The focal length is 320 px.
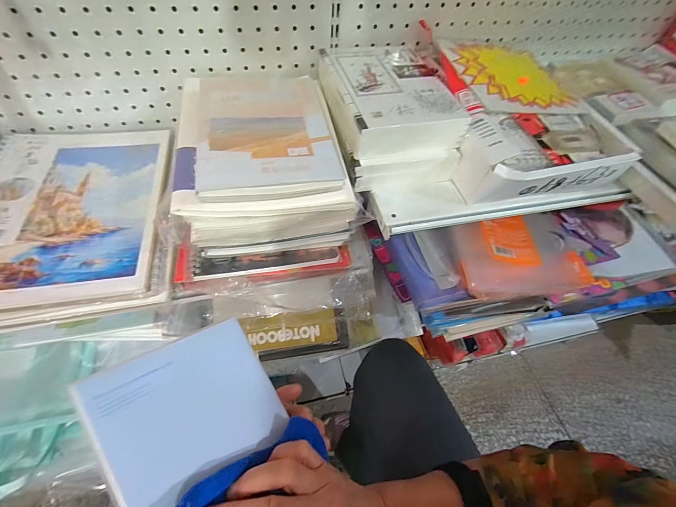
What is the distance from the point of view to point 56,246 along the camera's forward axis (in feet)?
1.198

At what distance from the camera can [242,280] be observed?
38.4 cm

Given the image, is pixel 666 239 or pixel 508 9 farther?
pixel 666 239

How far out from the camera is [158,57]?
0.437 metres

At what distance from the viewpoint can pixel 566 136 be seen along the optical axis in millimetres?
393

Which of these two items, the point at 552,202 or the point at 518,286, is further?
the point at 518,286

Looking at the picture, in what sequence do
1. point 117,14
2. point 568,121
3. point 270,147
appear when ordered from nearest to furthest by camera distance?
1. point 270,147
2. point 117,14
3. point 568,121

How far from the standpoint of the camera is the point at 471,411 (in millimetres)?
1041

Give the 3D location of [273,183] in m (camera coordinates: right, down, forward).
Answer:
(-0.064, -0.070, 0.317)

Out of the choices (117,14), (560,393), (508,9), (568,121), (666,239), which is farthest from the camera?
(560,393)

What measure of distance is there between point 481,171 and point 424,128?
0.084 metres

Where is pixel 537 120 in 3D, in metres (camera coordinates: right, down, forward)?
(0.260, -0.173, 0.415)

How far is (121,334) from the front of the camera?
509mm

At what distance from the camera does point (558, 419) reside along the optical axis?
3.429ft

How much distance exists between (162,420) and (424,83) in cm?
45.6

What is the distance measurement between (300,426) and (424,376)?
0.362 meters

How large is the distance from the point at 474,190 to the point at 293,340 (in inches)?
14.00

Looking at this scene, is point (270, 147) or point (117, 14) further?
point (117, 14)

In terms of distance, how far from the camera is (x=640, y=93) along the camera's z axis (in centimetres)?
48.9

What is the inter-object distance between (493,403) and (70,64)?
4.306 feet

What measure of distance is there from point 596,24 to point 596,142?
12.28 inches

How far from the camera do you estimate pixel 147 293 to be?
13.90 inches

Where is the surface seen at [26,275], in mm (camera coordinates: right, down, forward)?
(-332, 23, 341)
